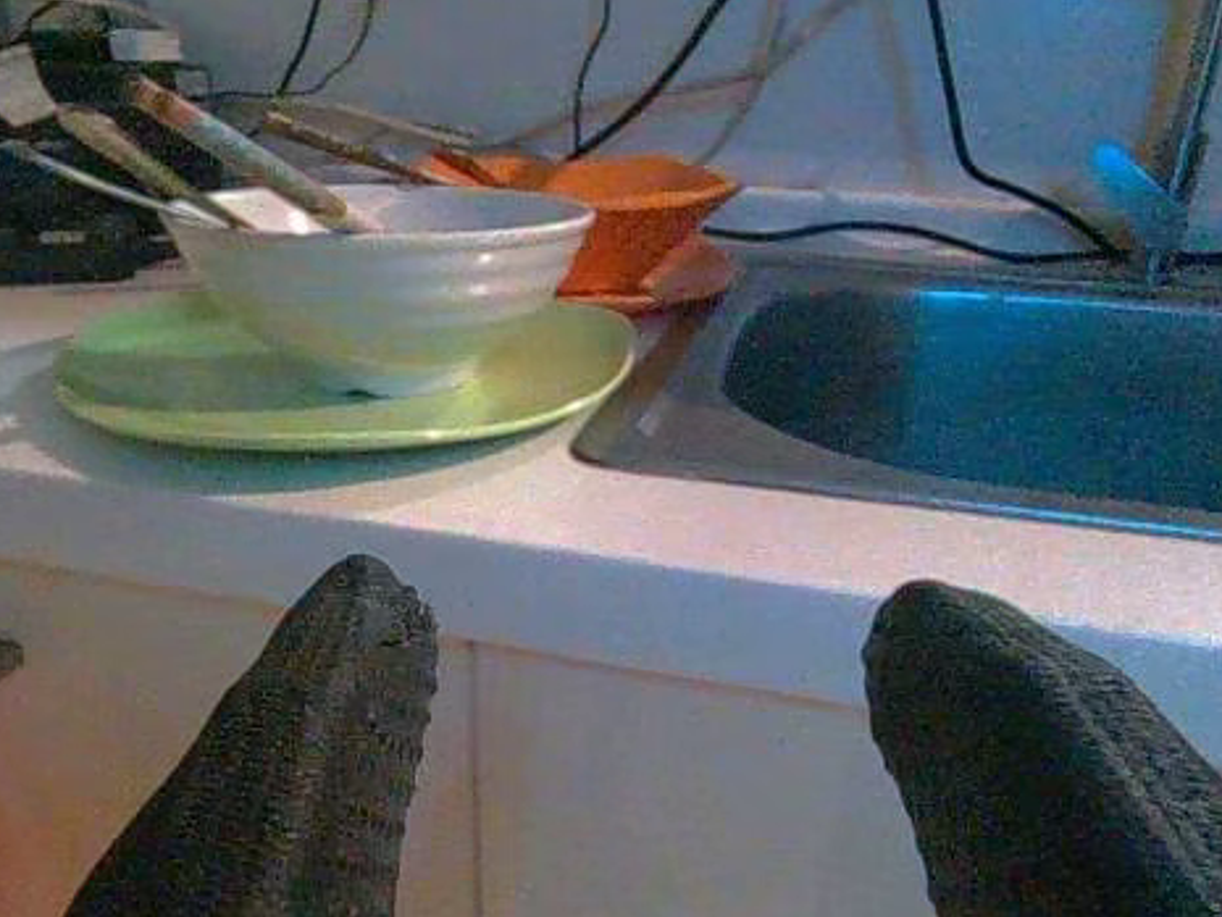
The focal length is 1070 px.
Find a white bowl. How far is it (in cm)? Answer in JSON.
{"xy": [395, 308], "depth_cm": 36.6}
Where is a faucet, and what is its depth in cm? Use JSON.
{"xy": [1154, 195], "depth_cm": 61.7}
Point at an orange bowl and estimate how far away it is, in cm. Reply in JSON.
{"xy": [676, 203], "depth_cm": 52.9}
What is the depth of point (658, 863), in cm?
35.5
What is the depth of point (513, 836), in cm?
36.9
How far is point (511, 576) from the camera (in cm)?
31.5
